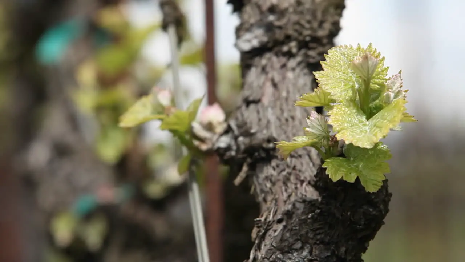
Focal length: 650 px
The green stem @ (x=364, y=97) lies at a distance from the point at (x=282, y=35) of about 5.2in.
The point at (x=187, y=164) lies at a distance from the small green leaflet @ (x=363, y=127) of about 6.9in.
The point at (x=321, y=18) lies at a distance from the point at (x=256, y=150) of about 4.0in.
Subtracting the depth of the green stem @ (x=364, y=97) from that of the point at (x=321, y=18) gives 4.6in.
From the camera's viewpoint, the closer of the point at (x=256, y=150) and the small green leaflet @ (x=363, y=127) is the small green leaflet @ (x=363, y=127).
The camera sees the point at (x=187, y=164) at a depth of 18.1in.
